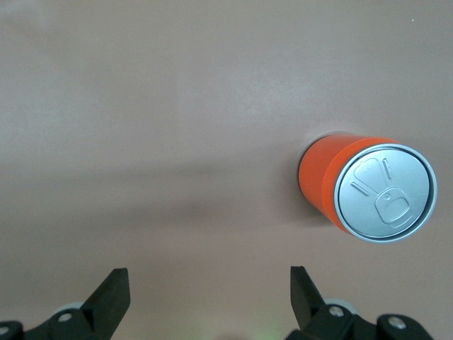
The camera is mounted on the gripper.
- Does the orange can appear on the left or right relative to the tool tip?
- right
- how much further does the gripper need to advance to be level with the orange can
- 27.3 cm
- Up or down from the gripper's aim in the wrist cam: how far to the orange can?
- 0.4 cm up
